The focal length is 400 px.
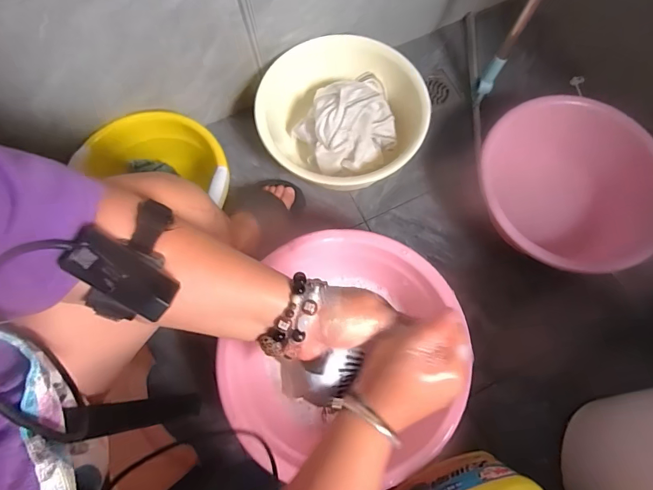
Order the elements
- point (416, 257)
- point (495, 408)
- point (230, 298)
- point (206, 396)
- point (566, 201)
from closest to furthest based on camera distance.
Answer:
1. point (230, 298)
2. point (206, 396)
3. point (416, 257)
4. point (495, 408)
5. point (566, 201)

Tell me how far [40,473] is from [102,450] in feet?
0.622

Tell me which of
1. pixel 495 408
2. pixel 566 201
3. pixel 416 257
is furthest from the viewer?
pixel 566 201

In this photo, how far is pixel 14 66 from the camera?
2.009ft

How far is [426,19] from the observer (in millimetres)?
866

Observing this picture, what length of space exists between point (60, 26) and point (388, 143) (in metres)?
0.559

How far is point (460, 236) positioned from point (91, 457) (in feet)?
2.294

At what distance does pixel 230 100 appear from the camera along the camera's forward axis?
2.822ft

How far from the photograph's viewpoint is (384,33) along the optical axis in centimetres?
87.4

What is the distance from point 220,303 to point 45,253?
121 millimetres

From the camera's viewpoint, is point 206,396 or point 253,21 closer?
point 206,396

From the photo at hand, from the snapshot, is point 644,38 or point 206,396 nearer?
point 206,396

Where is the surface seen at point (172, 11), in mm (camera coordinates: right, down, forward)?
(-239, -366, 647)

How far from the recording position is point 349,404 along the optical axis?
33.5 centimetres

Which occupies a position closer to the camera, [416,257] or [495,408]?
[416,257]

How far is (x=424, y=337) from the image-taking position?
1.056 feet

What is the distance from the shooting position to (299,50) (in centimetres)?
82.3

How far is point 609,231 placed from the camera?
2.526 feet

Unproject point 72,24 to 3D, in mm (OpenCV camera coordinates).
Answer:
(-362, -316, 603)

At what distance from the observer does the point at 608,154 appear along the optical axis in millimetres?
736

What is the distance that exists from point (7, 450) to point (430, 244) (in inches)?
28.09

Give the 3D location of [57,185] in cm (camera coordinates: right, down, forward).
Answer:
(-17.4, -3.9, 27.4)

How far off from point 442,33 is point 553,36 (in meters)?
0.293
